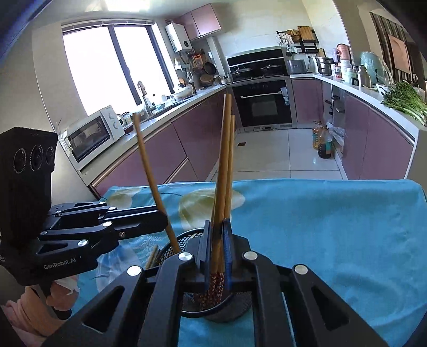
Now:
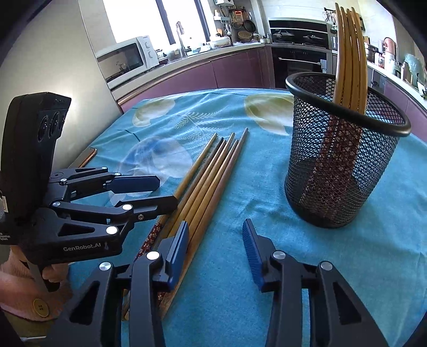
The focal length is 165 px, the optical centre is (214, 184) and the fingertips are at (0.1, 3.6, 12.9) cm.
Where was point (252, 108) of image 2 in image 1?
[184, 212]
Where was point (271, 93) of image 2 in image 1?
[201, 190]
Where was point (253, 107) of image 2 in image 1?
[184, 211]
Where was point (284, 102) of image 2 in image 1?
[211, 200]
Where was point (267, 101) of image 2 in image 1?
[195, 203]
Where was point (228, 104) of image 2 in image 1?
[168, 207]
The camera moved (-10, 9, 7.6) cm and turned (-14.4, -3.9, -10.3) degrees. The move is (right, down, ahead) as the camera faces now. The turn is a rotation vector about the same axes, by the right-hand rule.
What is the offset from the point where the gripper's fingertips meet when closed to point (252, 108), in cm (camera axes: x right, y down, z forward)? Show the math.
In image 1: (184, 212)
Lens distortion: too large to triangulate
Estimated depth ~ 24.6 cm
Right of the camera ~ 6.2 cm
Down from the camera ~ -12.6 cm
Offset = (right, down, depth) - fingertips = (6.2, -12.6, 24.6) - (0.1, 3.6, 12.9) = (6.1, -16.2, 11.7) cm
Between the fingers? no
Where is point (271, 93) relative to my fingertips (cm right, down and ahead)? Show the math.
In image 1: (201, 190)
Lens distortion: too large to triangulate
Estimated depth ~ 25.5 cm
Right of the camera ~ 10.4 cm
Down from the camera ~ -16.8 cm
Offset = (right, down, depth) - fingertips = (10.4, -16.8, 25.5) - (0.1, 3.6, 12.9) = (10.3, -20.4, 12.6) cm
Between the fingers? no
